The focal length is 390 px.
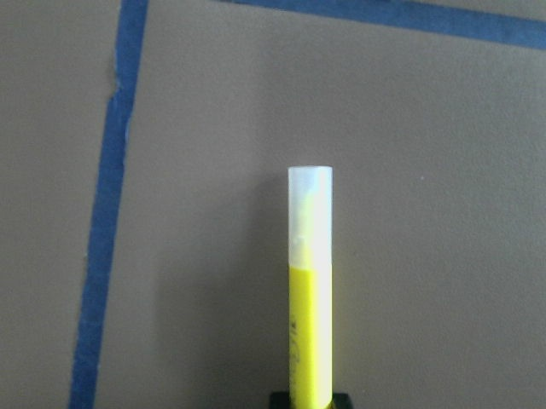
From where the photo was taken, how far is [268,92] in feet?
0.486

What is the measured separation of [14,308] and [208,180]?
0.298 feet

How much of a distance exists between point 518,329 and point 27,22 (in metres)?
0.220

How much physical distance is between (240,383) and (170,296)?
0.141 ft

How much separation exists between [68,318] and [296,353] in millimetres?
89

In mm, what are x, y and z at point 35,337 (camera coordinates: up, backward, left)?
(-53, -153, 93)

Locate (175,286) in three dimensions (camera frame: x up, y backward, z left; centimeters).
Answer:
(-3.2, -15.2, 3.8)

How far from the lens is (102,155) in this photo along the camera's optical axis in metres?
0.150

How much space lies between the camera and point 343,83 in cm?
14.8

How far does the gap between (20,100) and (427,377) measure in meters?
0.188

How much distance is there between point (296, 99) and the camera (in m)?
0.148

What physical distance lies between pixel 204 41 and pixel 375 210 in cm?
9.1

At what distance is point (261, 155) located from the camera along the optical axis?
0.149 metres

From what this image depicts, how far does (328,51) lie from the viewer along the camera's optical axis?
14.7 centimetres

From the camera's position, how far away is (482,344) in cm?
15.1

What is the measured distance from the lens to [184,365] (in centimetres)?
15.3

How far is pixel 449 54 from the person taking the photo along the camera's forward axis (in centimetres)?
14.7

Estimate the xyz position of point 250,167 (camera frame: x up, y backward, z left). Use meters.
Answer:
(0.014, -0.149, 0.009)
